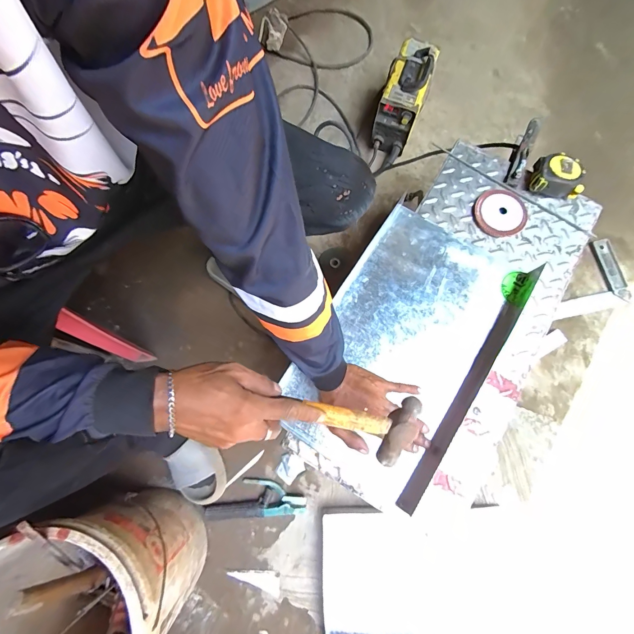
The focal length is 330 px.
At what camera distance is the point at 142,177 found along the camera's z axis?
0.413m

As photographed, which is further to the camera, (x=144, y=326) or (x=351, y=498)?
(x=144, y=326)

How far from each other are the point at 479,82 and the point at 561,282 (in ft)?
2.630

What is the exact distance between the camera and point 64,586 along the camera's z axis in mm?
477

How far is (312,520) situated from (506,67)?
1385 mm

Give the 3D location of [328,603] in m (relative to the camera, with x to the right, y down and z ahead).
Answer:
(0.024, 0.631, 0.726)

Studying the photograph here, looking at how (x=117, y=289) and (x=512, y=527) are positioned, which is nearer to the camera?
(x=512, y=527)

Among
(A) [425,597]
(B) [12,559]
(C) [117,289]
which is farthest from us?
(C) [117,289]

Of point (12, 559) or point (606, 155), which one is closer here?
point (12, 559)

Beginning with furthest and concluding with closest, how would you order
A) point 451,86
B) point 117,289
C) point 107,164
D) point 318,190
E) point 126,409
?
point 451,86 > point 117,289 > point 318,190 > point 126,409 > point 107,164

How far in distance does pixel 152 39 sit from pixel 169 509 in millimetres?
787

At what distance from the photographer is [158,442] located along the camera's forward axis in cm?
71.9

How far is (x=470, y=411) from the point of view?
0.536m

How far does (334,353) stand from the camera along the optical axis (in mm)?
444

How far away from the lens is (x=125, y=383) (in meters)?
0.312

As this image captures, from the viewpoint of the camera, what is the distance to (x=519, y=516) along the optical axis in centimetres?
75.8

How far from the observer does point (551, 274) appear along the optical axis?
59.3cm

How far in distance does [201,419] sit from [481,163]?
68.1 centimetres

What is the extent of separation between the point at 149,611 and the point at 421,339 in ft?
1.840

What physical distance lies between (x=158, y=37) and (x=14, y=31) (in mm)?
53

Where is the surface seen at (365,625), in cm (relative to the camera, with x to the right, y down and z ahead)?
(11.1, 69.7, 74.5)

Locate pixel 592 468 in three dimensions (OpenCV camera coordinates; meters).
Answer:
(0.681, 0.375, 0.815)

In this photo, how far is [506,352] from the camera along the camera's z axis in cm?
55.8
